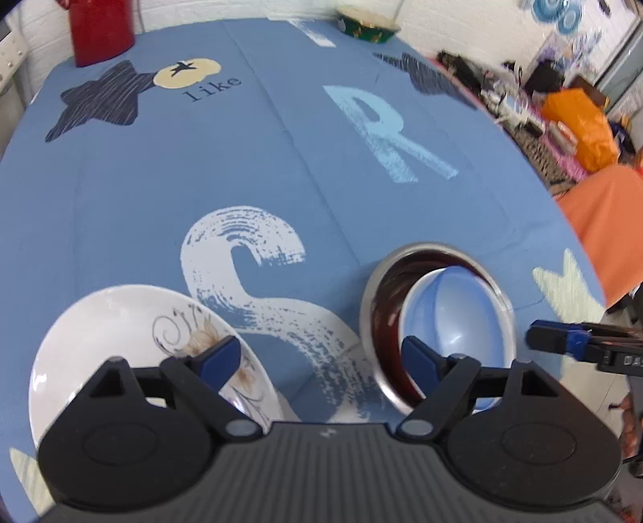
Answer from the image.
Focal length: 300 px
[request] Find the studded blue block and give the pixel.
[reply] Studded blue block not visible
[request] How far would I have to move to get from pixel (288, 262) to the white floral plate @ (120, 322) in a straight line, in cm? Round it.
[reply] 14
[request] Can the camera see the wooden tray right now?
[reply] Nope
